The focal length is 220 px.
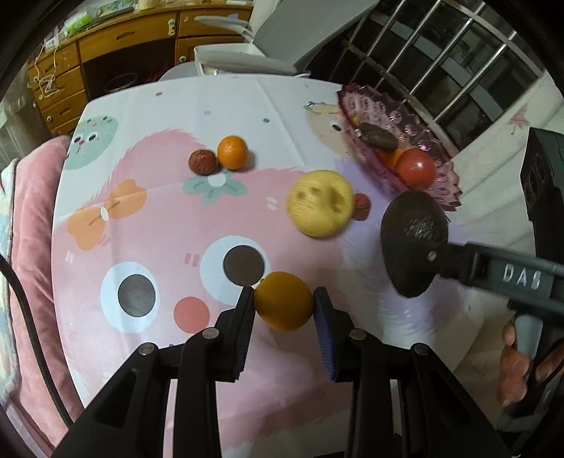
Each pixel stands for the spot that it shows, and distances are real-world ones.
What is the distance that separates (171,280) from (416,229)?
20.7 centimetres

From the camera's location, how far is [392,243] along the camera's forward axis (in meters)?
0.129

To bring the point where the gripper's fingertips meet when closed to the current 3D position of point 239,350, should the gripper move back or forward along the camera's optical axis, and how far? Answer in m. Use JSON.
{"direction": "back", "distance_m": 0.057}

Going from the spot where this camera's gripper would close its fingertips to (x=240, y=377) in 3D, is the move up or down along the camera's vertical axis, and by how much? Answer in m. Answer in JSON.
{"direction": "down", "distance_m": 0.093}

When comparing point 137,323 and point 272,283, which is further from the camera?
point 137,323

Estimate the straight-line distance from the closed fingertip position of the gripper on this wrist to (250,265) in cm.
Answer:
8.6

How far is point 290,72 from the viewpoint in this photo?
386 millimetres

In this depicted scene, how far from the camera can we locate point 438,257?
9.4 cm

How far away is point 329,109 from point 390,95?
0.357 meters

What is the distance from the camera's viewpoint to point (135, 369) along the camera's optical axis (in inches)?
2.01

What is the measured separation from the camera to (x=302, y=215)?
0.199 m

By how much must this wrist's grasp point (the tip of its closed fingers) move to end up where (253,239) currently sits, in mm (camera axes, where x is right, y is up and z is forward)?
(-28, 34, 91)

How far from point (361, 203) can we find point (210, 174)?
0.595 ft

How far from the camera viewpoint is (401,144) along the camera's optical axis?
1.205ft

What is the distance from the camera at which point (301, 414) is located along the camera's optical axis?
16.6 centimetres

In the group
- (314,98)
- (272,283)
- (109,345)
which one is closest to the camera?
(272,283)

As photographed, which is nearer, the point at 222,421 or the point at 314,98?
the point at 222,421

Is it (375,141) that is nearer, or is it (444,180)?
(375,141)

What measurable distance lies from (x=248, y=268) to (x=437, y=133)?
58.7 cm

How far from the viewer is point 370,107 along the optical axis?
33.9 centimetres

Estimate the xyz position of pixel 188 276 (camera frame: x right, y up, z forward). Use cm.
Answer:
(-8.7, -3.5, 19.0)

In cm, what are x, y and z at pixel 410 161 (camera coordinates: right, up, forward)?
(17.8, 10.7, 24.7)

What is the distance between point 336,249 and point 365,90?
1.041 feet

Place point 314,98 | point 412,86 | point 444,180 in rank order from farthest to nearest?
point 412,86 → point 314,98 → point 444,180

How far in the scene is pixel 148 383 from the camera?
0.046 metres

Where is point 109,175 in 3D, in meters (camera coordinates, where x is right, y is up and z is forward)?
(-0.210, 0.078, 0.197)

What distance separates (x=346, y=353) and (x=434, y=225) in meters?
0.115
